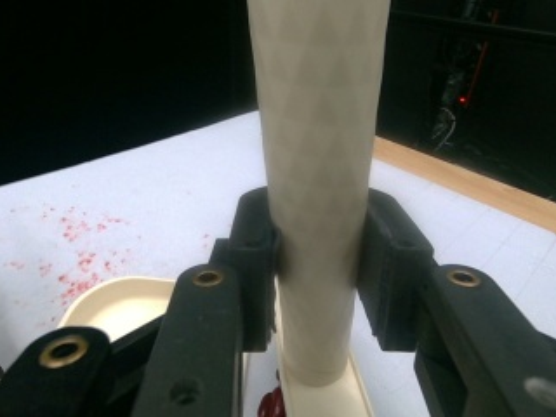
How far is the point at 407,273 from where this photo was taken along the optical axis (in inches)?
2.98

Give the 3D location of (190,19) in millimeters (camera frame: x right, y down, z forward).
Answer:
(-245, -528, 1054)

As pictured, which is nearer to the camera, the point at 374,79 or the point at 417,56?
the point at 374,79

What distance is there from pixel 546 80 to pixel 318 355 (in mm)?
1741

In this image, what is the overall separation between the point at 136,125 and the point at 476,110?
150.9 centimetres

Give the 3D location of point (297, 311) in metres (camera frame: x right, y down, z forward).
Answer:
(0.005, 0.027, 0.099)

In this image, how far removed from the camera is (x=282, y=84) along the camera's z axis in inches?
2.70

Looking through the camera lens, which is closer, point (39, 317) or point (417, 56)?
point (39, 317)

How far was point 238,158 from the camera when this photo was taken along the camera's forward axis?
43.1 cm

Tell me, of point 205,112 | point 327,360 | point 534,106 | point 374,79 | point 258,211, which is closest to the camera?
point 374,79

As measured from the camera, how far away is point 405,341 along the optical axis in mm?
81

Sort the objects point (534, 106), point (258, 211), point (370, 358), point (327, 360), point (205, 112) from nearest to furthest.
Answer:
point (258, 211), point (327, 360), point (370, 358), point (205, 112), point (534, 106)

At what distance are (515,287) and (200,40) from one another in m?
1.08

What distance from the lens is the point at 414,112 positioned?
56.71 inches

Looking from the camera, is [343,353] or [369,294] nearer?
[369,294]

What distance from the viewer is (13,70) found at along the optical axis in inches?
29.78

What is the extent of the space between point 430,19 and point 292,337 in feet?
3.81

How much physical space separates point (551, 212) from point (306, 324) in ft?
1.30

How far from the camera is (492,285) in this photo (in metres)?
0.07

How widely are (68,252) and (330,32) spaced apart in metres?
0.29

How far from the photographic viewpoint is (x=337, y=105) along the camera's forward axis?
0.07 meters

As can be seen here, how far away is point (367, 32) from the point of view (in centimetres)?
6.4

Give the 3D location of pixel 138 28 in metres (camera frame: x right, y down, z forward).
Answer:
(-0.349, -0.449, 0.942)
